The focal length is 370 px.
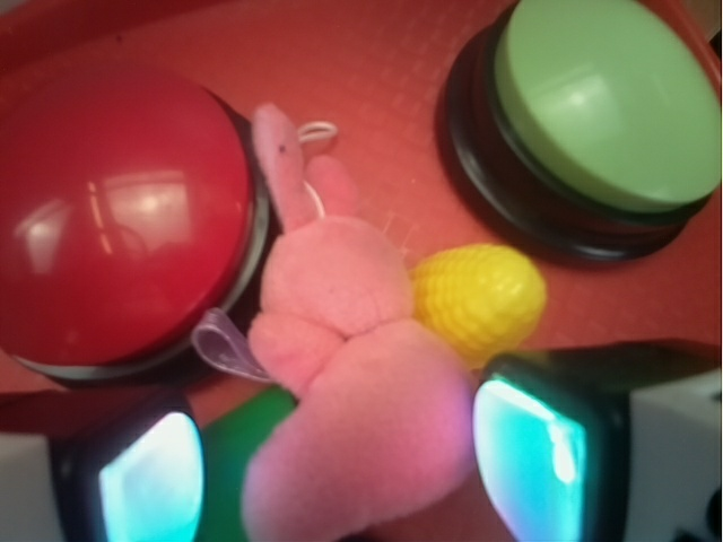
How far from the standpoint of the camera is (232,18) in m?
0.127

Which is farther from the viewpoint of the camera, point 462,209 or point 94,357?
point 462,209

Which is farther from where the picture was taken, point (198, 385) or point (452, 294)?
point (198, 385)

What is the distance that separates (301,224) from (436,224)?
4.9 cm

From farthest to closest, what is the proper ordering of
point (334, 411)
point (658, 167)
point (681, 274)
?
1. point (681, 274)
2. point (658, 167)
3. point (334, 411)

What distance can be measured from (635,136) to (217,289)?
10.4 cm

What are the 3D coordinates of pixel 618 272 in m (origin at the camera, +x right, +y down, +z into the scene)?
(0.086, -0.001, 0.112)

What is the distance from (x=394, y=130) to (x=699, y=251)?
11.2 centimetres

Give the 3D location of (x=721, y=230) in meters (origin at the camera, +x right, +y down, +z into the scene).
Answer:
(0.135, -0.016, 0.118)

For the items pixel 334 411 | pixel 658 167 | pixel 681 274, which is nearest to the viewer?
pixel 334 411

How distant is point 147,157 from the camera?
7.4cm

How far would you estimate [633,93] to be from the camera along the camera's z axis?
0.087m

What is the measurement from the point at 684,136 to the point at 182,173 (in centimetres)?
12.2

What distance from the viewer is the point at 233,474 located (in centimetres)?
7.0

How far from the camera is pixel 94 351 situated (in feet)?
0.228

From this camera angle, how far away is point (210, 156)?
0.252 ft

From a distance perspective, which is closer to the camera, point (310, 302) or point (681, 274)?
point (310, 302)

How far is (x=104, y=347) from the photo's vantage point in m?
0.070

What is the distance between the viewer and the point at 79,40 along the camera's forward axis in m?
0.124

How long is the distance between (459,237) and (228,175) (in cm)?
6.9

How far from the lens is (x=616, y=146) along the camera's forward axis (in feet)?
0.277

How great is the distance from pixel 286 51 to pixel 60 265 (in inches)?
3.94

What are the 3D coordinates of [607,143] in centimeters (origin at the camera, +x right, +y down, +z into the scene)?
(6.3, -3.2, 8.4)
